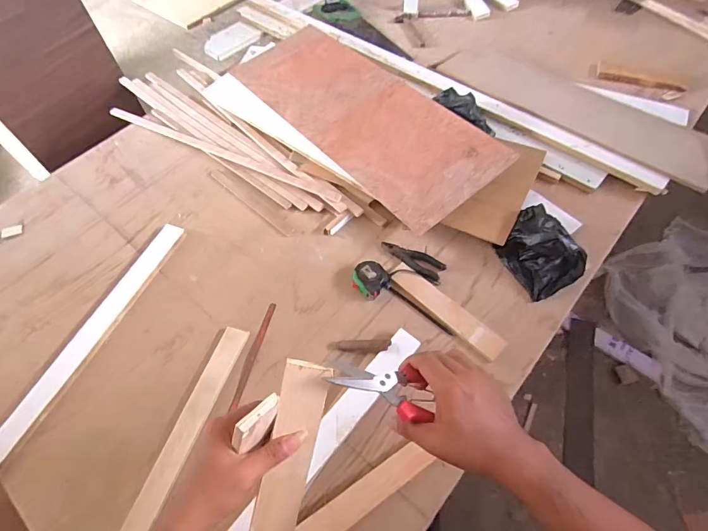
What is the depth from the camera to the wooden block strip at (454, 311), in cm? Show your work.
Edge pixels: (395, 273), (500, 354)
Physical span across the view ≈ 26.6 cm
Apparent span = sqrt((500 - 395)^2 + (354 - 273)^2) = 133 px
Focal length ≈ 420 px
Distance from the camera = focal length * physical span / apparent span = 420 * 26.6 / 133 = 84.0 cm
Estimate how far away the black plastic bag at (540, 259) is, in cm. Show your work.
Edge pixels: (520, 210), (576, 281)
Physical span across the view ≈ 18.7 cm
Apparent span = sqrt((576 - 520)^2 + (281 - 210)^2) = 90 px
Distance from the camera = focal length * physical span / apparent span = 420 * 18.7 / 90 = 87.3 cm
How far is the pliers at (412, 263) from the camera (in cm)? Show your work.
Edge pixels: (381, 243), (439, 278)
Physical span across the view ≈ 14.6 cm
Apparent span = sqrt((439 - 381)^2 + (278 - 243)^2) = 68 px
Distance from the camera = focal length * physical span / apparent span = 420 * 14.6 / 68 = 90.2 cm
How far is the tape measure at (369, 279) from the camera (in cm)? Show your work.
Edge pixels: (357, 264), (380, 293)
Physical span across the view ≈ 7.7 cm
Apparent span = sqrt((380 - 357)^2 + (293 - 264)^2) = 37 px
Distance from the camera = focal length * physical span / apparent span = 420 * 7.7 / 37 = 87.4 cm
